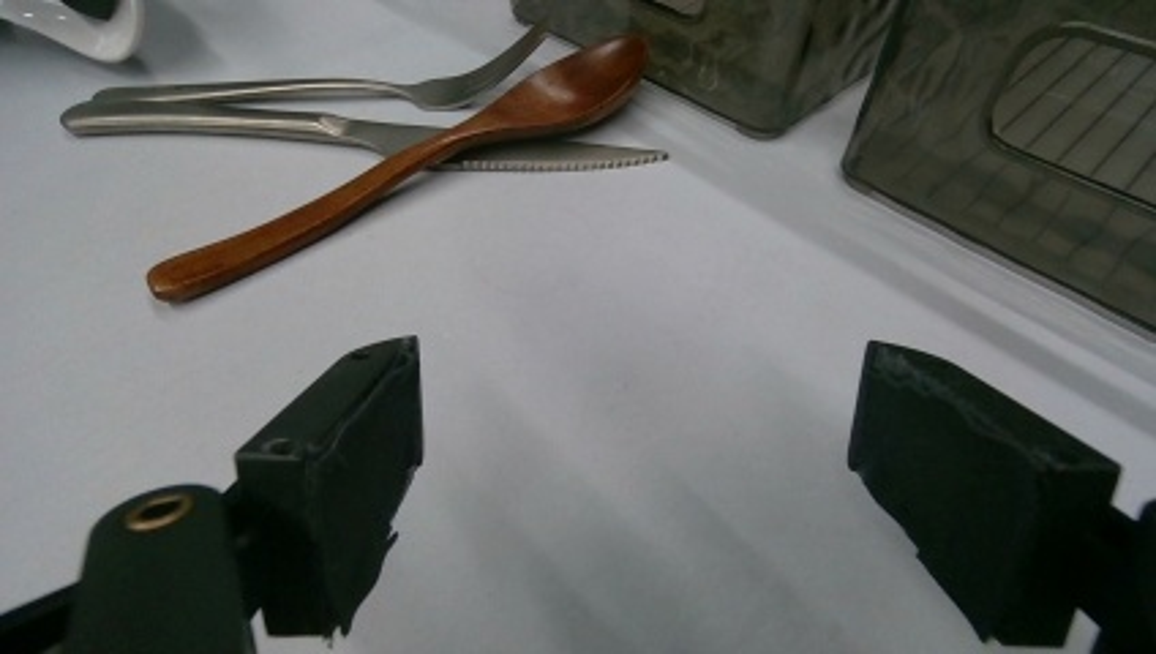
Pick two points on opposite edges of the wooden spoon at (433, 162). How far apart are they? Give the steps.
Physical size ≈ 17.6 cm
Edge pixels: (161, 299), (644, 57)
Apparent size = √((644 − 161)² + (299 − 57)²) = 540 px
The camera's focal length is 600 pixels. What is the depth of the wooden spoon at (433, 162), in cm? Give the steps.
Distance = focal length × physical size ÷ apparent size = 600 × 17.6 ÷ 540 = 19.6 cm
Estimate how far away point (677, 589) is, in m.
0.117
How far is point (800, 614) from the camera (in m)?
0.113
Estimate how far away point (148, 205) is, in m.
0.201
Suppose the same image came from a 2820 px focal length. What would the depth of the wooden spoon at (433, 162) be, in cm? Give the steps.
Distance = focal length × physical size ÷ apparent size = 2820 × 17.6 ÷ 540 = 91.9 cm
